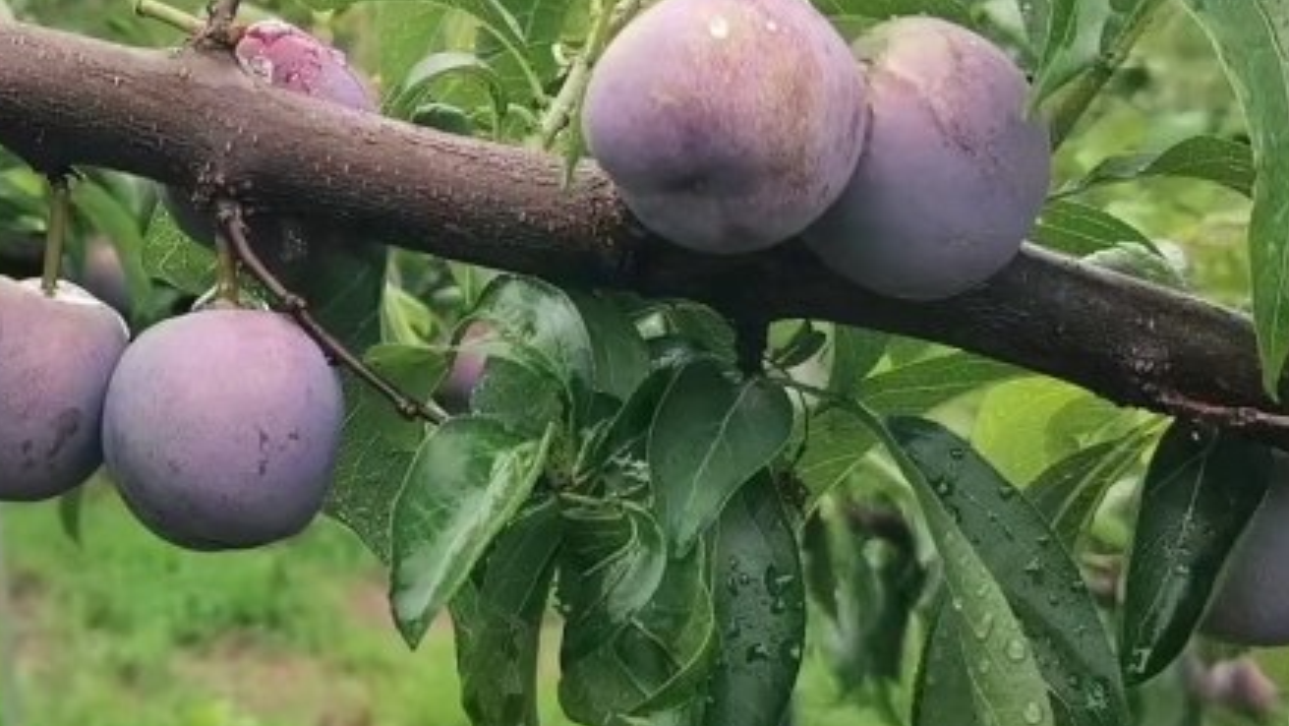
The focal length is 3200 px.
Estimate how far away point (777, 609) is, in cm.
61.4
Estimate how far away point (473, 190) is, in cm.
60.0
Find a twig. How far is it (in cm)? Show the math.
Location: (311, 323)
Opposite edges: (216, 219), (443, 423)
Apparent size = √((443 - 216)² + (423 - 219)²) = 305 px
Real size ≈ 5.8 cm
Distance = focal length × real size / apparent size = 3200 × 5.8 / 305 = 60.9 cm
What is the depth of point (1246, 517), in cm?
62.9
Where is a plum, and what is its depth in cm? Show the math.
Location: (936, 166)
Opposite edges: (909, 296), (966, 28)
Apparent size = √((966 - 909)² + (296 - 28)²) = 274 px
Real size ≈ 4.8 cm
Distance = focal length × real size / apparent size = 3200 × 4.8 / 274 = 56.1 cm
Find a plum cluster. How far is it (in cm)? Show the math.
Location: (821, 140)
Opposite edges: (591, 81), (1045, 193)
Apparent size = √((1045 - 591)² + (193 - 81)²) = 468 px
Real size ≈ 8.2 cm
Distance = focal length × real size / apparent size = 3200 × 8.2 / 468 = 56.1 cm
